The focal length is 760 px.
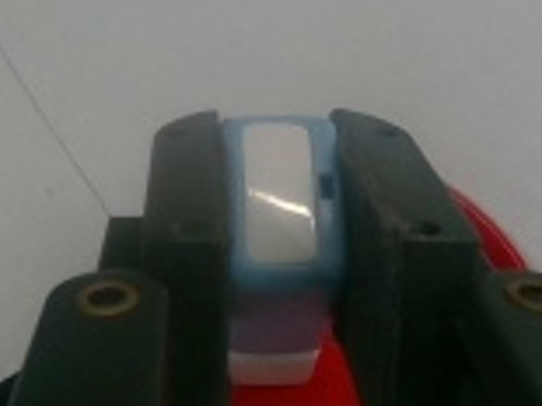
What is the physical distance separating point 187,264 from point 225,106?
4.05 inches

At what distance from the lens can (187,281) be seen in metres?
0.076

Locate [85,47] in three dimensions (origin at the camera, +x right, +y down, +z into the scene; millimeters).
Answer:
(-46, -38, 181)

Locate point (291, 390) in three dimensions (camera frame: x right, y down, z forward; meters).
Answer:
(0.003, 0.031, 0.132)

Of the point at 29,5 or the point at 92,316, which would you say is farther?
the point at 29,5

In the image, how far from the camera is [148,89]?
17.6cm

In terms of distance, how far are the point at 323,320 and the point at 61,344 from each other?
3.9 centimetres

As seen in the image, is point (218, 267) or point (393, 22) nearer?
point (218, 267)

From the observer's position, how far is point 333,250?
89 millimetres

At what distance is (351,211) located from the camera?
0.088 meters

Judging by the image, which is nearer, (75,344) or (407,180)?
(75,344)

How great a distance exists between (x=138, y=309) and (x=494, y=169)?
11.9cm

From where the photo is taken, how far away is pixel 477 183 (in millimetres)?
168

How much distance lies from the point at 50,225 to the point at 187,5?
68 millimetres

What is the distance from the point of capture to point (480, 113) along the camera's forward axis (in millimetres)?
178

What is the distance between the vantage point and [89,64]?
178 mm

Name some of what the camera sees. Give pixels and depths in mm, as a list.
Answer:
- pale blue block [277, 218]: 90 mm

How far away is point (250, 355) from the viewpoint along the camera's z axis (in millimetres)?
102
